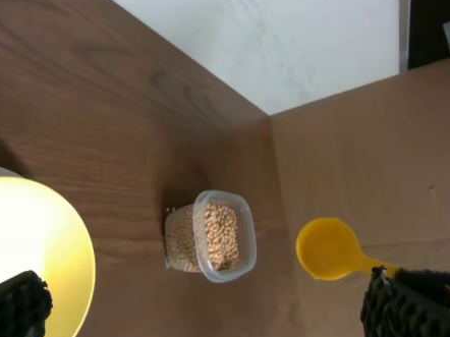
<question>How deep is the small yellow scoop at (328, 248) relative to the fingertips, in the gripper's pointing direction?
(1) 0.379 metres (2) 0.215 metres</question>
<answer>(2)</answer>
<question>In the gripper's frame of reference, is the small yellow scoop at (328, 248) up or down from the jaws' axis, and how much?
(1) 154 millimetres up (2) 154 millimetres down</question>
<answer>(2)</answer>
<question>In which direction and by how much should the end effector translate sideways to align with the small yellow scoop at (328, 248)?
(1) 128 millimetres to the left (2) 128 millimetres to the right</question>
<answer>(2)</answer>
